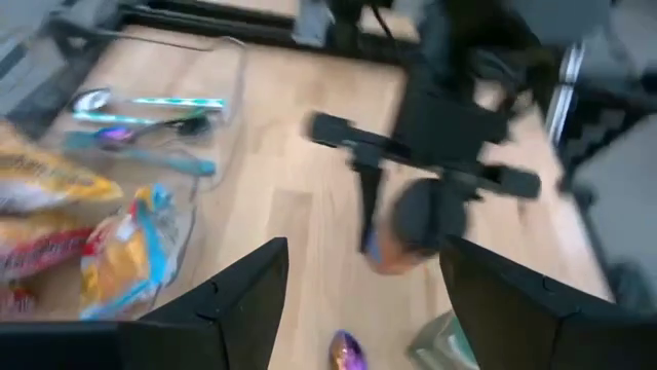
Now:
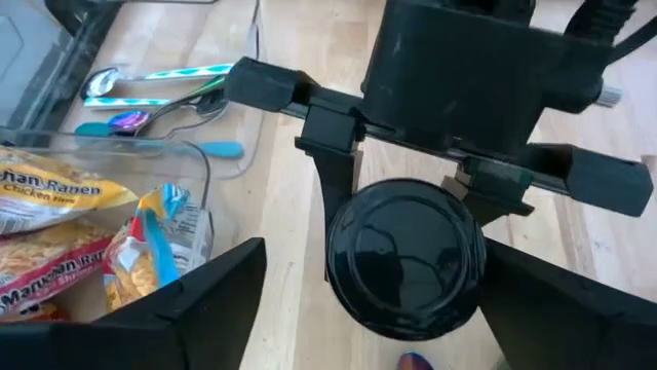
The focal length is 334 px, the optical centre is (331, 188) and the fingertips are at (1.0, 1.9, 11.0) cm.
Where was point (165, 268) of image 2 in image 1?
[153, 245]
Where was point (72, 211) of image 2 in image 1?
[66, 198]
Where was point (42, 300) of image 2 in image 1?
[24, 276]
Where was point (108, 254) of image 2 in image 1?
[97, 235]
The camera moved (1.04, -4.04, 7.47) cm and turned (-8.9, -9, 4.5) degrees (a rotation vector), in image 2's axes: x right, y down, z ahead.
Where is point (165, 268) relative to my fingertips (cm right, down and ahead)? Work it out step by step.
In image 1: (153, 245)
Lens distortion: small
Corrected for the turn = (153, 245) rotated by (8.9, 9, -4.5) degrees = (220, 201)
Disparity in y = 201 − 268 = -67 px
Pixels from centre = 201 − 188 = 13 px
Depth = (focal length × move down − pixels from centre × move ahead) / disparity = (334 × (-4.04) − 13 × 7.47) / (-67) = (-1349.36 − 97.11) / (-67) = -1446.47 / (-67) = 21.6 cm
Right of the camera = (x − centre x) × depth / focal length = (165 − 331) × 21.6 / 334 = -10.7 cm
Down from the camera = (y − centre y) × depth / focal length = (268 − 188) × 21.6 / 334 = 5.2 cm
From the fingertips = (right, down, depth) − fingertips = (-10.7, 5.2, 21.6) − (1.0, 1.9, 11.0) = (-11.7, 3.3, 10.6) cm
Between the fingers? no
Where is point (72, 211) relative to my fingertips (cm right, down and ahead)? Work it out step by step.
In image 1: (66, 198)
Lens distortion: small
Corrected for the turn = (66, 198) rotated by (8.9, 9, -4.5) degrees = (141, 164)
Disparity in x = 141 − 72 = 69 px
Pixels from centre = 141 − 331 = -190 px
Depth = (focal length × move right − pixels from centre × move ahead) / disparity = (334 × 1.04 − (-190) × 7.47) / 69 = (347.36 − (-1419.3)) / 69 = 1766.66 / 69 = 25.6 cm
Right of the camera ≈ -20.1 cm
Down from the camera ≈ 1.8 cm
From the fingertips = (right, down, depth) − fingertips = (-20.1, 1.8, 25.6) − (1.0, 1.9, 11.0) = (-21.1, -0.1, 14.6) cm
Between the fingers? no
